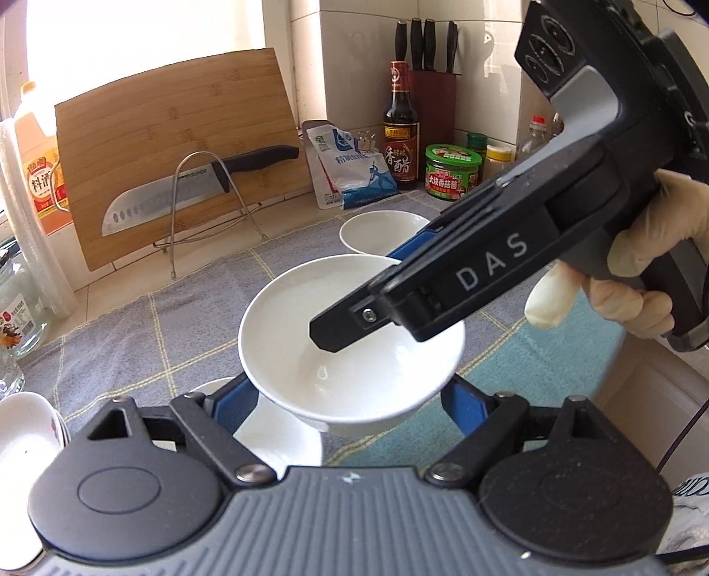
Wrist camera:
- Tell me the distance between the camera and point (186, 223). I need it in inches. Number only.
= 15.8
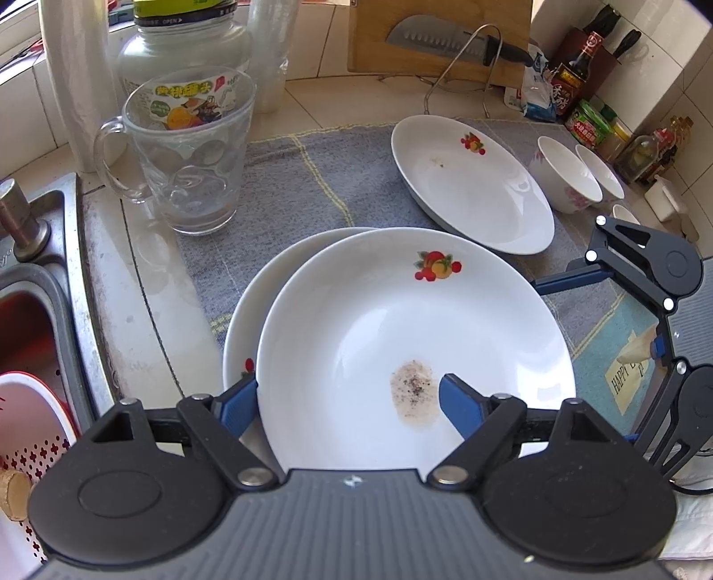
- Tell me the distance between the camera and point (419, 424). I need it in inches. Number only.
= 6.3
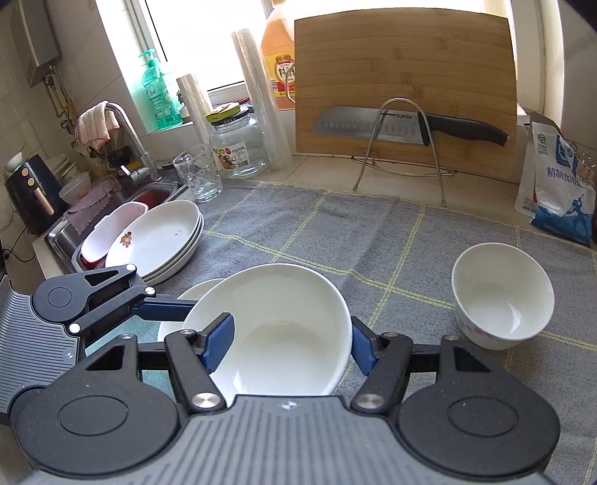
- Tell me the distance between the camera and point (320, 100). I need it in inches. Number only.
= 15.7
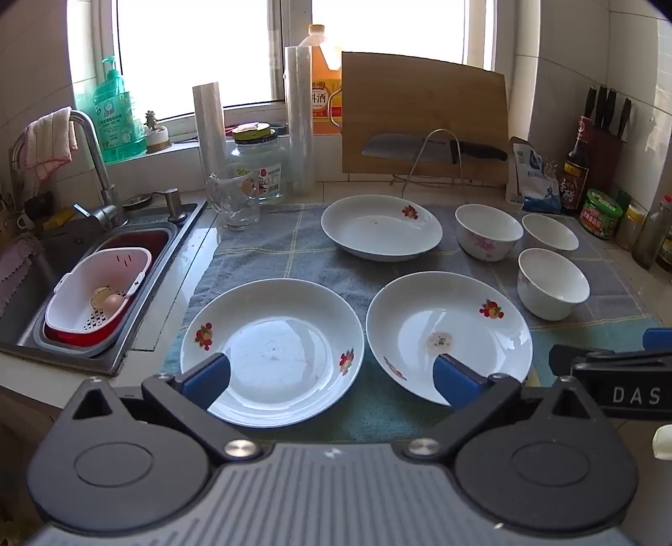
- Tell me the distance between the camera and point (268, 145). I need it in inches. Number only.
= 20.9
